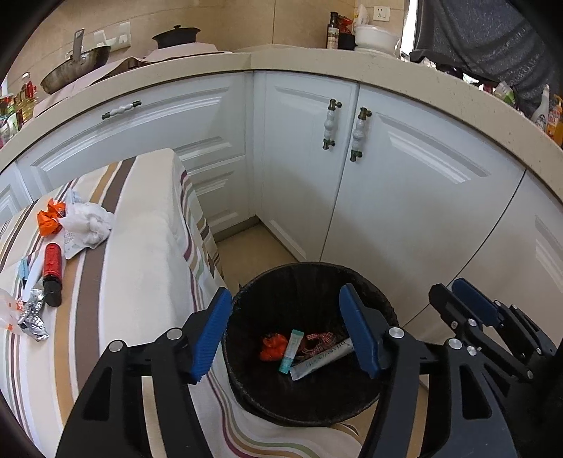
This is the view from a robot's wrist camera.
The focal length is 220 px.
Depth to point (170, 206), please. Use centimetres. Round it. About 21 centimetres.
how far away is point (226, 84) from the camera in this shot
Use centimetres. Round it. The camera is 52 centimetres from point (226, 84).
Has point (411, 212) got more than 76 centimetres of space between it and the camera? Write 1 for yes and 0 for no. 0
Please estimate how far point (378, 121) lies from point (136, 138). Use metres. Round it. Best guess: 0.61 metres.
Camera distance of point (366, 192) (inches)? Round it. The depth is 17 inches.
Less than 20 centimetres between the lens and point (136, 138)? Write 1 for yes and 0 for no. 0
